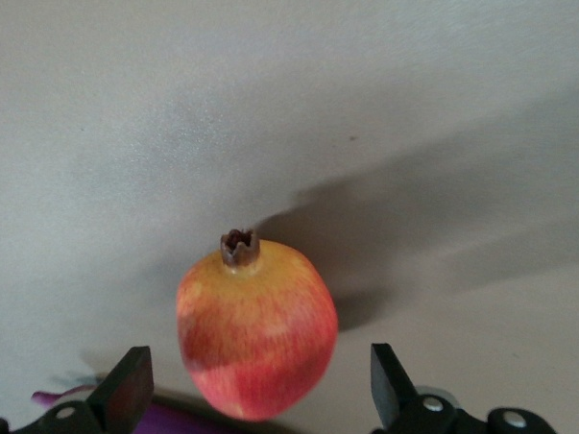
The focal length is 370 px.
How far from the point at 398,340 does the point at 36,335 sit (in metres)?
0.26

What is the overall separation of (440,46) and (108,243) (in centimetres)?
20.1

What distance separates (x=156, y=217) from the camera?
20.5 cm

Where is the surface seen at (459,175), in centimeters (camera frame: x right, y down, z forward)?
(7.3, -1.8, 16.1)

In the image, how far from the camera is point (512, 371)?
191 mm

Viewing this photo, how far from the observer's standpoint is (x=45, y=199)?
218 millimetres

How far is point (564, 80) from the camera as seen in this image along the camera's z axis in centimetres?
13.9

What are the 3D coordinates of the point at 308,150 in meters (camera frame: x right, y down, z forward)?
(0.009, -0.031, 0.171)

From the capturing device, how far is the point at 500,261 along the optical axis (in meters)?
0.17

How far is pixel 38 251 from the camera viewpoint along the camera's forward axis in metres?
0.24

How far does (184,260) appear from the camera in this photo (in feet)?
0.69

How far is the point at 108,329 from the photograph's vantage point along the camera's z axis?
250 millimetres

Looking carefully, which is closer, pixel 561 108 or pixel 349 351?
pixel 561 108

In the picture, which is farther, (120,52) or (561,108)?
(120,52)

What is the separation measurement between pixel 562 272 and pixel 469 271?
0.04 meters

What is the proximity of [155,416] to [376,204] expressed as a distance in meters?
0.22
